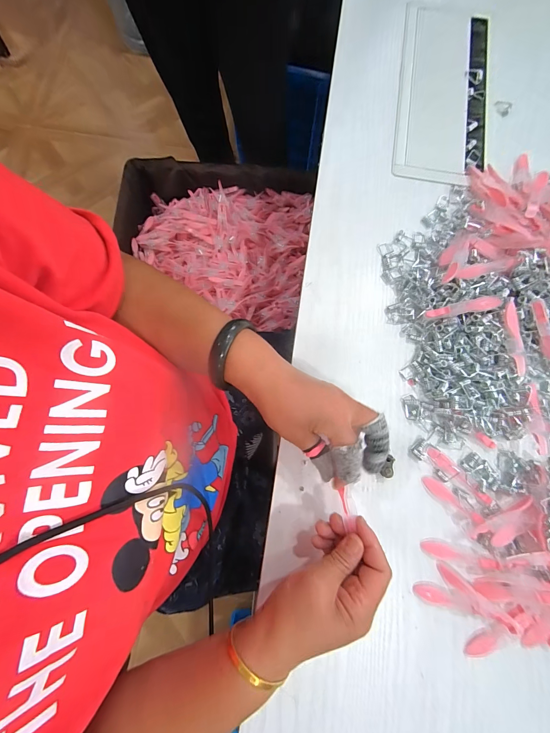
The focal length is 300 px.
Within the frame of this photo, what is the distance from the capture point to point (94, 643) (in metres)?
0.189

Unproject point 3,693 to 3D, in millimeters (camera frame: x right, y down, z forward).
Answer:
(-133, 161, 145)

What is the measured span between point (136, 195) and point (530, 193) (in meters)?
0.836

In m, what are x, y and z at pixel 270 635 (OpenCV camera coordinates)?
(-0.003, 0.204, 0.222)

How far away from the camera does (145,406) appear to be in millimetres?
244

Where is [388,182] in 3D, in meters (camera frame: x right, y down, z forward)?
(0.143, -0.231, 0.380)

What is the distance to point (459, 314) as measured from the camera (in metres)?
0.328

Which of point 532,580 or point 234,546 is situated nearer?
point 532,580

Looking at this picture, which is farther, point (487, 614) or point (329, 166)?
point (329, 166)

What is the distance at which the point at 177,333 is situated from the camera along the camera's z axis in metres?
0.284

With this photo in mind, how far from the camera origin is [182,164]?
748mm

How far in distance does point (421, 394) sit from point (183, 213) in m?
0.707

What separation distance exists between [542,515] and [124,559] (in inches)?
14.88

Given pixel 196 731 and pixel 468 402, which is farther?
pixel 468 402

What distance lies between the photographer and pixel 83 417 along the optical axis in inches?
7.94

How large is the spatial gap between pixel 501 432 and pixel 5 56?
79.50 inches

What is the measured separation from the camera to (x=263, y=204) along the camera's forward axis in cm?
78.4

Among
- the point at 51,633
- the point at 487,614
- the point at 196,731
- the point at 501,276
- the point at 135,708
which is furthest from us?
the point at 501,276

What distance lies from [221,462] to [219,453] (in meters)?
0.011

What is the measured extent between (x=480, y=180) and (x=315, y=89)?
0.715 m

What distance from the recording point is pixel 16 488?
17.7cm

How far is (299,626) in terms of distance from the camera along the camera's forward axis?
0.221 metres

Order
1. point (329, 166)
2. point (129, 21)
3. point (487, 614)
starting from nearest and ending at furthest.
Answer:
1. point (487, 614)
2. point (329, 166)
3. point (129, 21)
